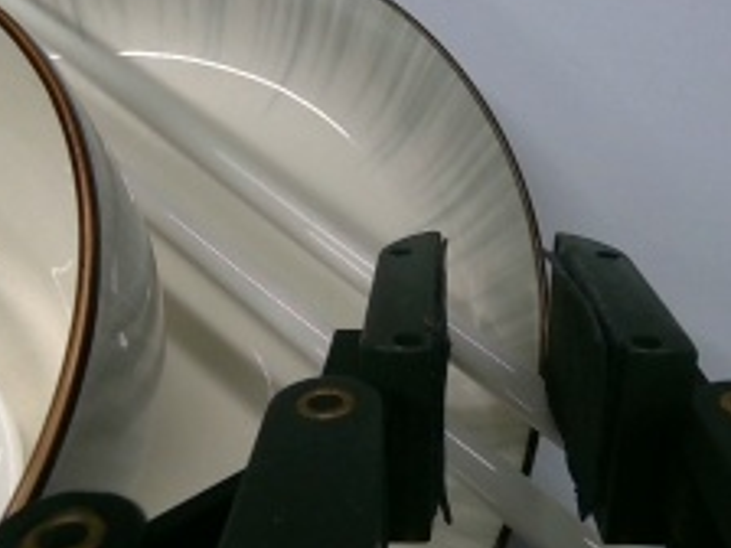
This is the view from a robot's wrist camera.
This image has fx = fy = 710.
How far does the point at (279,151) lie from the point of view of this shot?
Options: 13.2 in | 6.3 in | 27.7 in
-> 6.3 in
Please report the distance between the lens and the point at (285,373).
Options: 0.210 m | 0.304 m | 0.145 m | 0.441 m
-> 0.145 m
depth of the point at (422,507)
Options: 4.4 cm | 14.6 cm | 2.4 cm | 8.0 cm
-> 8.0 cm
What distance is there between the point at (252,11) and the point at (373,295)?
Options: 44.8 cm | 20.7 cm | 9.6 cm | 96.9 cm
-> 9.6 cm
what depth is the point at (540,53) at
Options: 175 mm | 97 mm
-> 175 mm
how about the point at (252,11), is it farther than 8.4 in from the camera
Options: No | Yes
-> No
